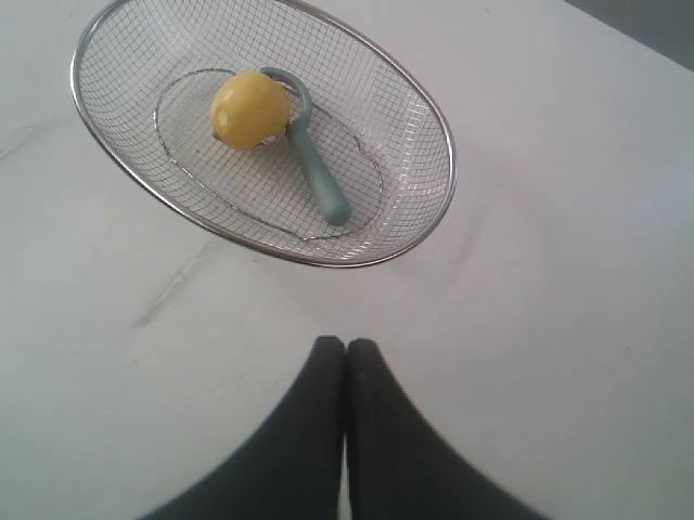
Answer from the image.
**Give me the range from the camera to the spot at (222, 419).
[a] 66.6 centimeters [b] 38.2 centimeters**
b

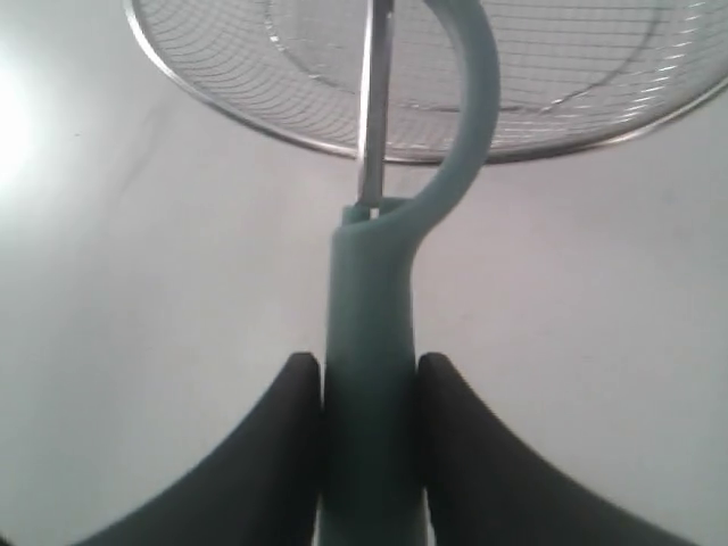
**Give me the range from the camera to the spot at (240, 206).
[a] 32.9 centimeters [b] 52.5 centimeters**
a

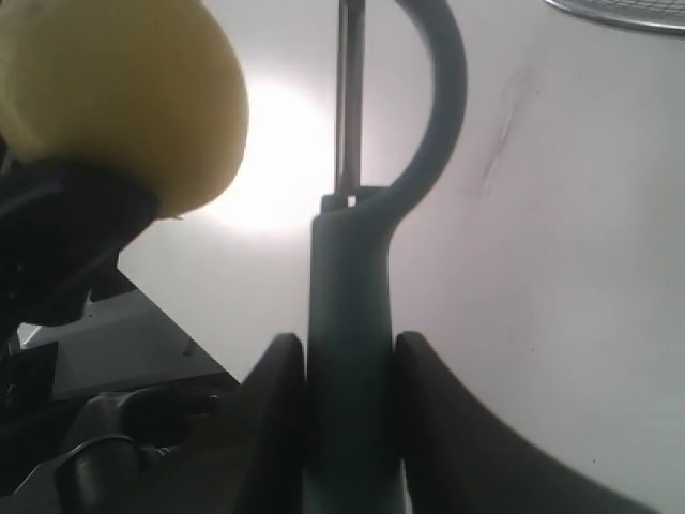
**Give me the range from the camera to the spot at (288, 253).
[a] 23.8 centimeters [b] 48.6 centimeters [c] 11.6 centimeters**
b

